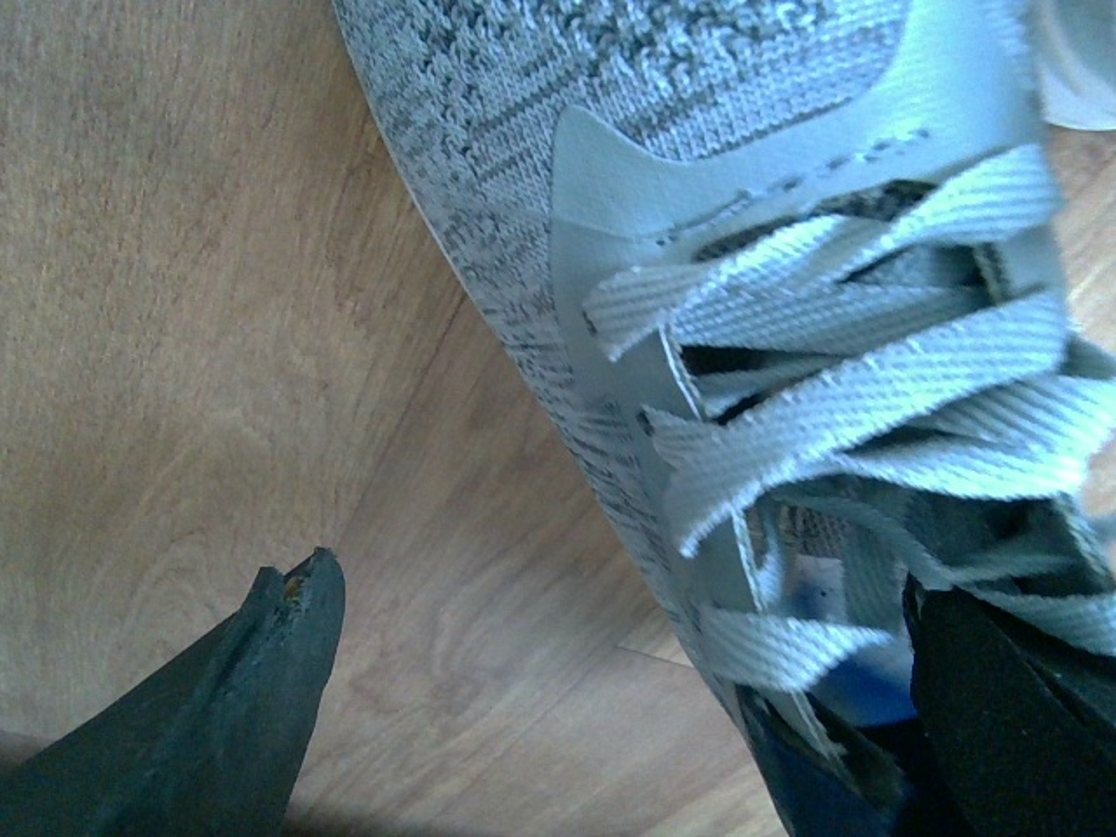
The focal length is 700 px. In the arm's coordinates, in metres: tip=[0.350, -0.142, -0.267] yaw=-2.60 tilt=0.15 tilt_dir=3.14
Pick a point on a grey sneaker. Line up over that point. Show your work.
Grey sneaker: pixel (745, 227)
Spot straight below the gripper: (599, 506)
Error right in the picture ≈ 0.008 m
Error up in the picture ≈ 0.052 m
Picture right, in the arm's axes = (cos(yaw), sin(yaw)) = (cos(-2.60), sin(-2.60)) = (-0.857, -0.516)
Picture up, in the arm's axes = (-sin(yaw), cos(yaw)) = (0.516, -0.857)
Move = error right * picture right + error up * picture up = 0.008 * (-0.857, -0.516) + 0.052 * (0.516, -0.857) = (0.020, -0.049) m
New position = tip + move = (0.350, -0.142) + (0.020, -0.049) = (0.370, -0.191) m
Length of the move = sqrt(0.020^2 + (-0.049)^2) = 0.053 m
Already lined up (within 0.02 m)? 0.053 >= 0.02, so no
